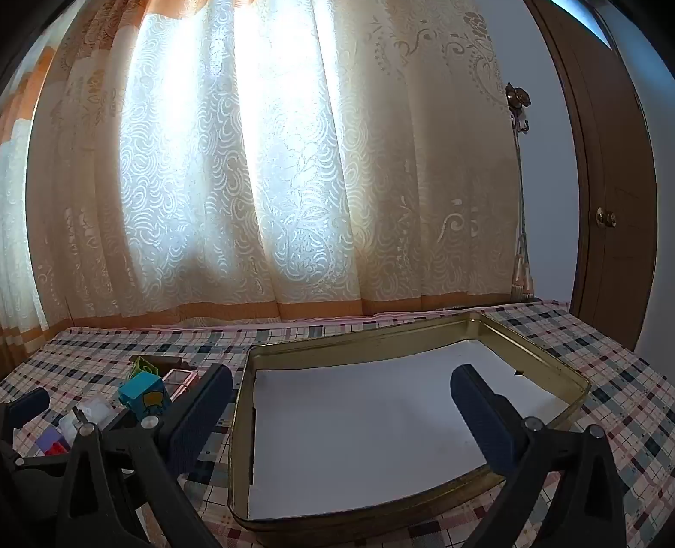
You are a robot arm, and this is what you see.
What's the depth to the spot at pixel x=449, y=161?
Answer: 37.2 centimetres
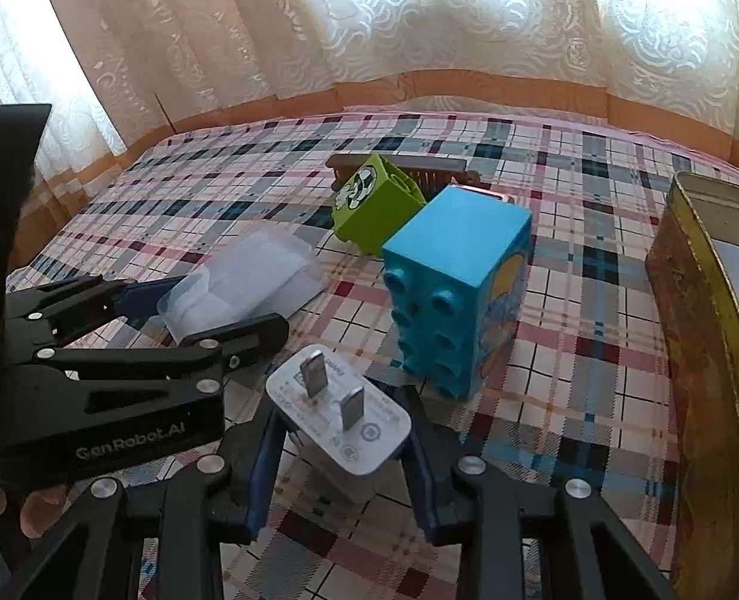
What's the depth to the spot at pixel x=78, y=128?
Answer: 47.9 centimetres
